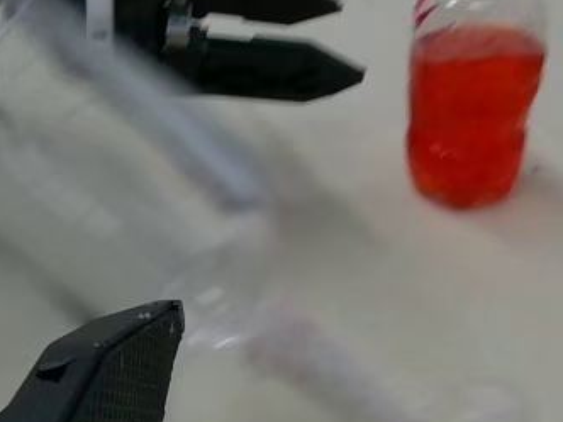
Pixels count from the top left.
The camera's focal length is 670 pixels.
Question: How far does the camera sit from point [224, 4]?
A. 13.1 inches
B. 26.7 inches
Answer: A.

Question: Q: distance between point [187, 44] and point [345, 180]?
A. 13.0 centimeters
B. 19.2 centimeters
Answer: A.

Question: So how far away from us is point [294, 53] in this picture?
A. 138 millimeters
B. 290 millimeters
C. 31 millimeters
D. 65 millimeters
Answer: B.

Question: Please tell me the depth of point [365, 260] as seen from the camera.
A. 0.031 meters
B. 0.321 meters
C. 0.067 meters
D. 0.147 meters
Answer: B.

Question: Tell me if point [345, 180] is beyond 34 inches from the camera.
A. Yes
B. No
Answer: B.

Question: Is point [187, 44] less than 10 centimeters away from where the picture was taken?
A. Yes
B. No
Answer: B.

